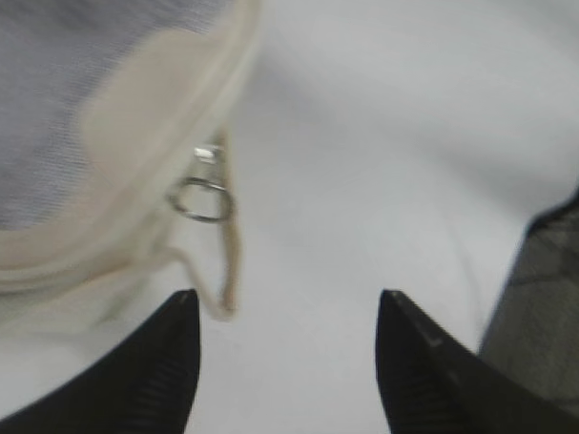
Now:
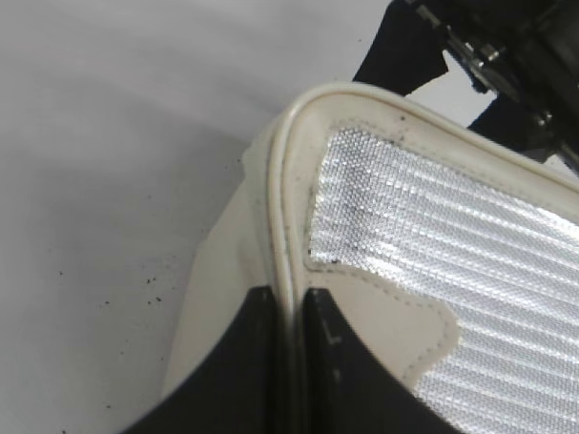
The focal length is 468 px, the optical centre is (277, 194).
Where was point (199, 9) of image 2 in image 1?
out of view
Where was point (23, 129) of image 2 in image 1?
out of view
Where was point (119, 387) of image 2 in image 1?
out of view
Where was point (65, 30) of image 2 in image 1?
out of view
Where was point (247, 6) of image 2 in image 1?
out of view
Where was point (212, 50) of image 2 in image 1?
out of view
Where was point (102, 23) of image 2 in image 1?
out of view
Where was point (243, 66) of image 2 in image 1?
out of view
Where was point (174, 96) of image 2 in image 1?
out of view
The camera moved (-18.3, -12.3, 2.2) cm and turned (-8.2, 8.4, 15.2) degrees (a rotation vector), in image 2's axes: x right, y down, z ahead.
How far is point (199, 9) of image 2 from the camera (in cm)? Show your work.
Same point in image 1: out of view, so can't triangulate
Depth by eye ≈ 31.4 cm
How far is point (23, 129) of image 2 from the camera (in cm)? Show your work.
Same point in image 1: out of view, so can't triangulate
Depth by eye ≈ 25.7 cm
